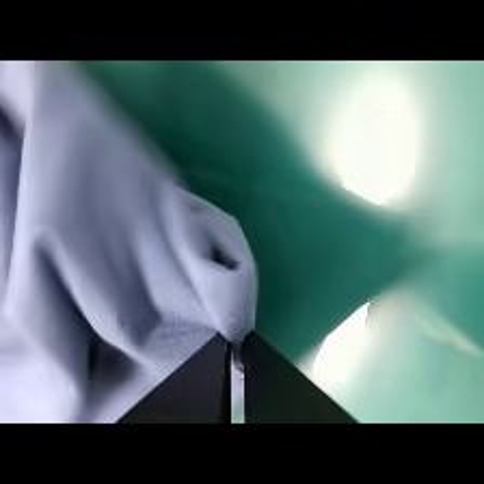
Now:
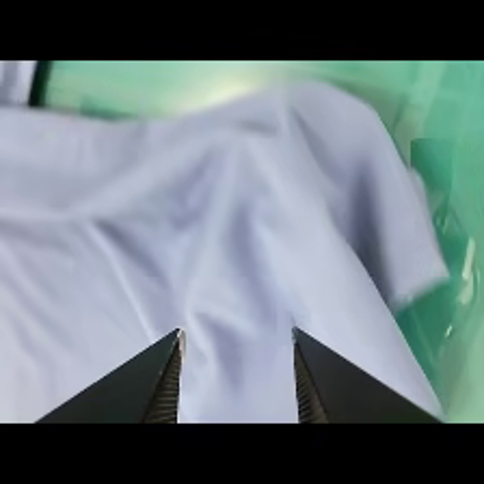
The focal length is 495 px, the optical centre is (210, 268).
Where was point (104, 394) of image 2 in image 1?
on the gripper
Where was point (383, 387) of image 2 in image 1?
on the gripper
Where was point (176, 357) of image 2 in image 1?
on the gripper
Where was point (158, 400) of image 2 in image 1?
on the gripper
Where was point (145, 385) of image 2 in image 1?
on the gripper
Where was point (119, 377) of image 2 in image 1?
on the gripper
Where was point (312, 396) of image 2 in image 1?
on the gripper
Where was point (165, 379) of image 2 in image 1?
on the gripper
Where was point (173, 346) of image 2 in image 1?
on the gripper
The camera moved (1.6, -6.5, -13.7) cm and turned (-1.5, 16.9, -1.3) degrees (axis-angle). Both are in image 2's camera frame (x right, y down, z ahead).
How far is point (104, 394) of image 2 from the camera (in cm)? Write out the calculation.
Same point in image 1: it moves with the camera, so can't triangulate
Estimated depth ≈ 11.5 cm
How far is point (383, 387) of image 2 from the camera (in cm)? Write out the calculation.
Same point in image 1: it moves with the camera, so can't triangulate
Estimated depth ≈ 12.0 cm
